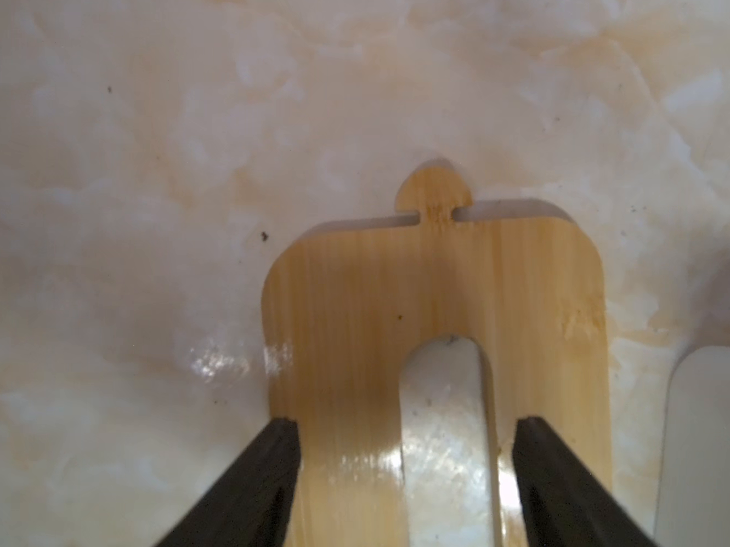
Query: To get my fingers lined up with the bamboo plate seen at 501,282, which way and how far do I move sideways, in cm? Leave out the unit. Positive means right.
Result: 3.1
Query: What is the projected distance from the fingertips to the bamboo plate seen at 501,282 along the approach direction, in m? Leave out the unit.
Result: 0.037
